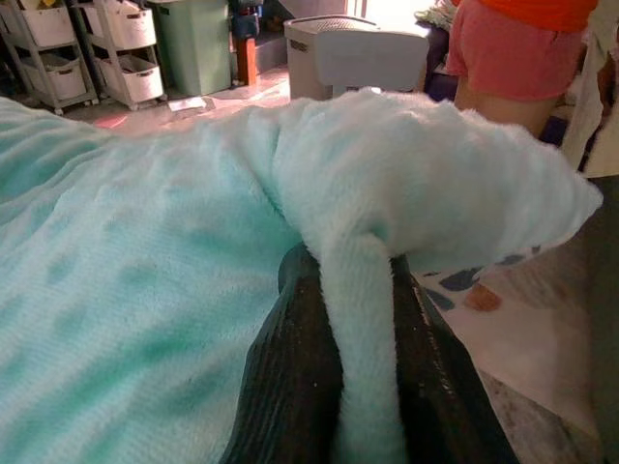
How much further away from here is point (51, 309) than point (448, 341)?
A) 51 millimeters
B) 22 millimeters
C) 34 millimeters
C)

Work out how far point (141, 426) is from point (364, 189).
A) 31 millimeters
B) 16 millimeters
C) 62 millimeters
C)

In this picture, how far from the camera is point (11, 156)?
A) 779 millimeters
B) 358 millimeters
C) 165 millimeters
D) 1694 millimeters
C)

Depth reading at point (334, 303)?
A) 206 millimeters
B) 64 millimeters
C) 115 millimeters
B)

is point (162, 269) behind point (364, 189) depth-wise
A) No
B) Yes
B)

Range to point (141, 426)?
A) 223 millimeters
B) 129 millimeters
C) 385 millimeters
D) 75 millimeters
D)

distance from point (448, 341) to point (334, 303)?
19 millimeters.

